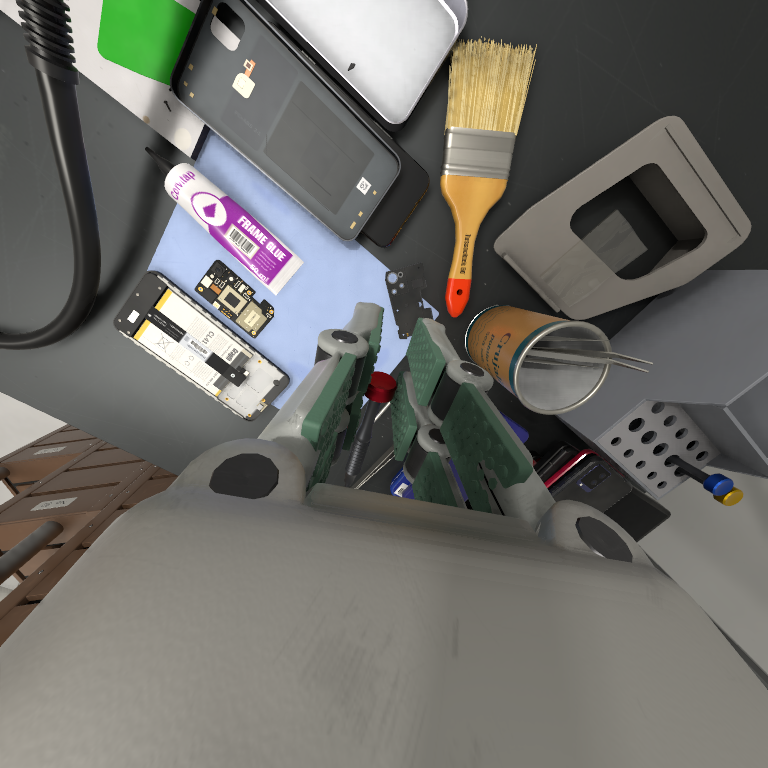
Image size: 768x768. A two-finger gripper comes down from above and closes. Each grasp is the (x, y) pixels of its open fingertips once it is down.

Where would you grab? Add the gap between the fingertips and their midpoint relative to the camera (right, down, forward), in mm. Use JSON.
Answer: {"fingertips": [[216, 256], [257, 201]], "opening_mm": 60, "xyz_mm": [-129, -135, 242]}

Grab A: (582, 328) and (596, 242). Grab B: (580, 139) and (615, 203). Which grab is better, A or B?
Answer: B

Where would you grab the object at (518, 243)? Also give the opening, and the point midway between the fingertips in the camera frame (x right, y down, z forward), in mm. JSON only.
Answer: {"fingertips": [[602, 211], [639, 111]], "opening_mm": 69, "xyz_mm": [195, -182, 230]}

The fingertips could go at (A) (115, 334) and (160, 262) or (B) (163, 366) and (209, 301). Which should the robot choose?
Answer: B

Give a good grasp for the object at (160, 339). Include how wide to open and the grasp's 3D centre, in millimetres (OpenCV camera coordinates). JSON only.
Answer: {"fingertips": [[185, 382], [234, 321]], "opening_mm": 90, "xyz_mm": [-179, -32, 284]}

